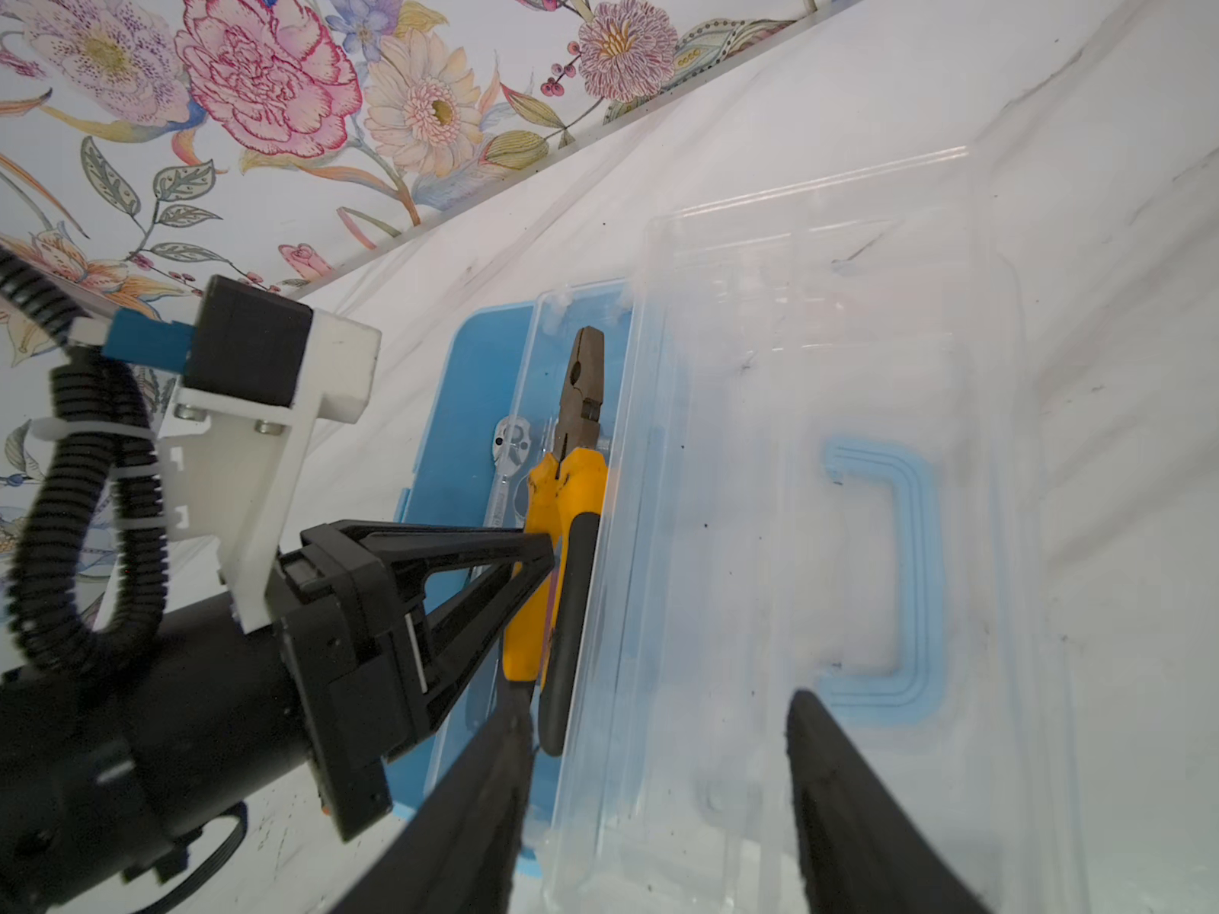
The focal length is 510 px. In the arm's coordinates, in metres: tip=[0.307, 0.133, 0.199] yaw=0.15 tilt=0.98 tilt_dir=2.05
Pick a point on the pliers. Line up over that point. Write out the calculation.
Pliers: pixel (569, 477)
Going straight down, the gripper lands at: (814, 699)
Offset right in the picture: about -0.074 m
Offset up in the picture: about 0.083 m
Picture right, in the arm's axes = (cos(yaw), sin(yaw)) = (cos(0.15), sin(0.15)) = (0.989, 0.149)
Picture up, in the arm's axes = (-sin(yaw), cos(yaw)) = (-0.149, 0.989)
Move = offset right * picture right + offset up * picture up = -0.074 * (0.989, 0.149) + 0.083 * (-0.149, 0.989) = (-0.086, 0.071) m
Target = tip + move = (0.307, 0.133) + (-0.086, 0.071) = (0.221, 0.204) m
Length of the move = sqrt((-0.086)^2 + 0.071^2) = 0.112 m
Lined up before moving (within 0.02 m)? 0.112 >= 0.02, so no
